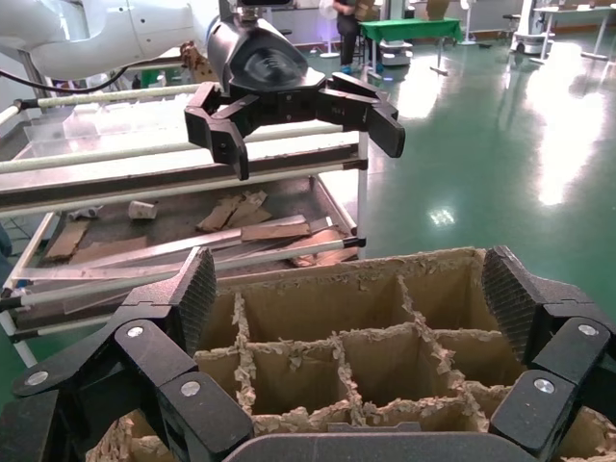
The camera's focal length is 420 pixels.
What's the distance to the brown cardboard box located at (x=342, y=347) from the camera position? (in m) approximately 0.410 metres
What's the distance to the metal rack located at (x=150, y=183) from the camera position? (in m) approximately 1.075 metres
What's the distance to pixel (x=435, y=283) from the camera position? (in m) approximately 0.509 metres
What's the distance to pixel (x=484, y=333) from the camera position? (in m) approximately 0.417 metres
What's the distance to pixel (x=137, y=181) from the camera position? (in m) approximately 1.066 metres
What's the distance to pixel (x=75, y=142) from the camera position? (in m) approximately 1.236 metres
